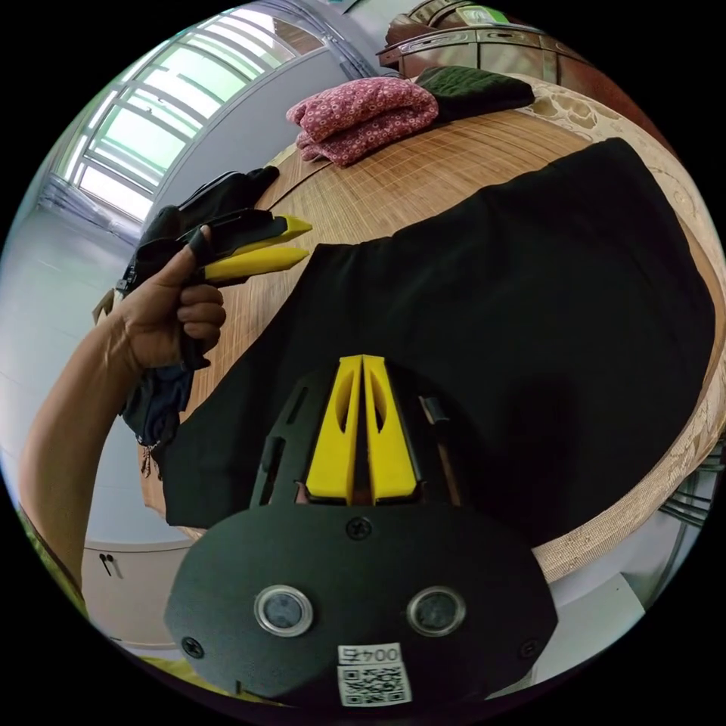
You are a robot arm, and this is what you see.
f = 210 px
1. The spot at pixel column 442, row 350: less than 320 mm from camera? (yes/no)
yes
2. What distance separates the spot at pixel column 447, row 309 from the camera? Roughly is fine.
164 mm
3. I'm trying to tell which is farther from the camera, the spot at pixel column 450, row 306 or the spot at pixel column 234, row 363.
the spot at pixel column 234, row 363
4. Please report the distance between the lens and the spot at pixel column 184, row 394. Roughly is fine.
415 mm
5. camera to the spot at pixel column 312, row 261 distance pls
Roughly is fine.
259 mm
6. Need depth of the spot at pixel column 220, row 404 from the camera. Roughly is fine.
298 mm
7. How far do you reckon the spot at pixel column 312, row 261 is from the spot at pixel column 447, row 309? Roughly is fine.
192 mm
